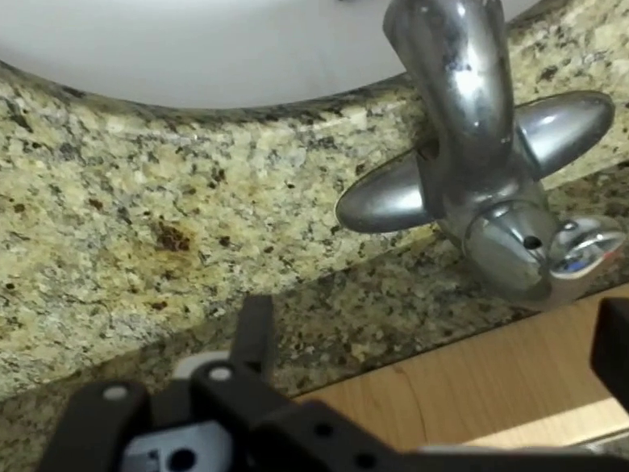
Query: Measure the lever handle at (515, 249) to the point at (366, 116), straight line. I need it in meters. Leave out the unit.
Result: 0.106
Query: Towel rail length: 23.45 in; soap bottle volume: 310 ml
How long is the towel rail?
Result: The towel rail is 23.45 in long.
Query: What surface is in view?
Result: A speckled granite countertop
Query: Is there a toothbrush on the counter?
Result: No, there is no toothbrush on the counter.
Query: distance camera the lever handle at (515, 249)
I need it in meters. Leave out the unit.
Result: 0.256
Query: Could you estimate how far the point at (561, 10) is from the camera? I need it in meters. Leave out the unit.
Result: 0.284
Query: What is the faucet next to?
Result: A white sink basin
